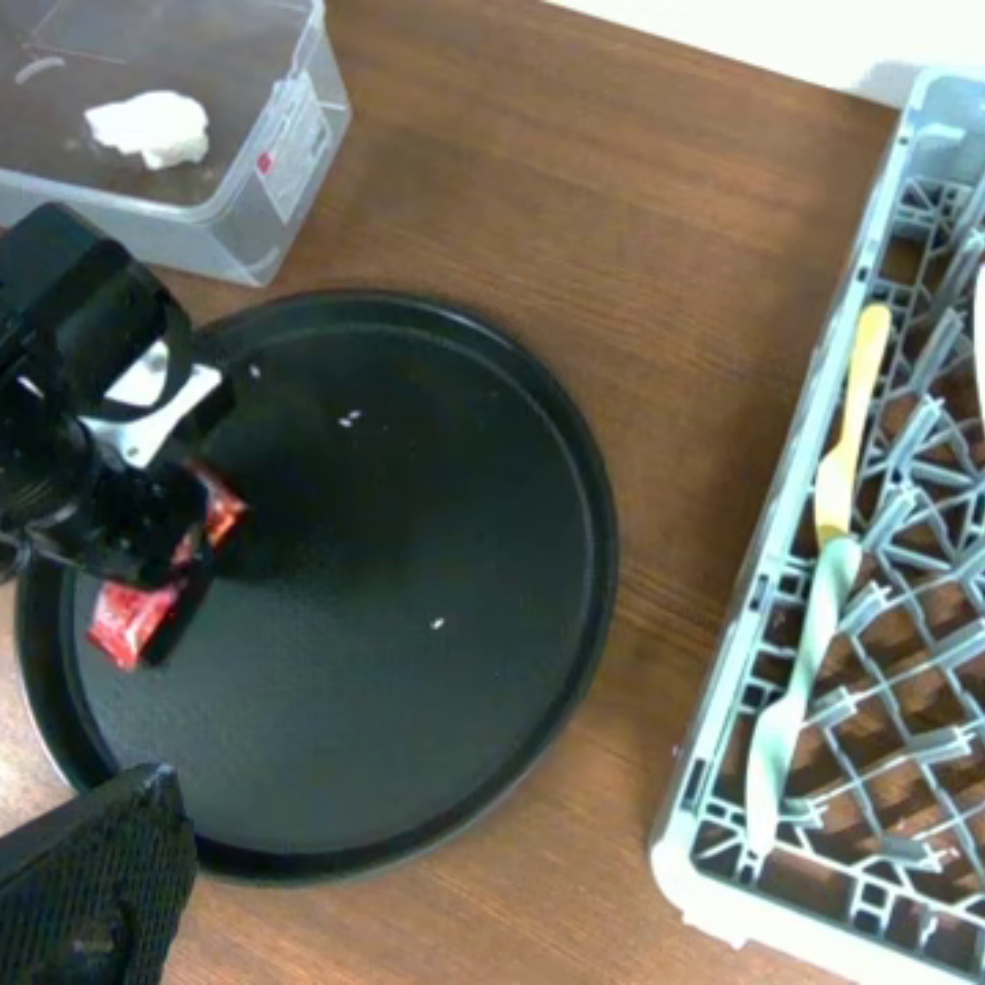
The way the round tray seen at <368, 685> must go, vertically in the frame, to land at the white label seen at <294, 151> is up.
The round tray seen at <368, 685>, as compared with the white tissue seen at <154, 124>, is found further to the right in the image.
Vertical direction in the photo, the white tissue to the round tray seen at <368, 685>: down.
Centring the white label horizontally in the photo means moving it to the right.
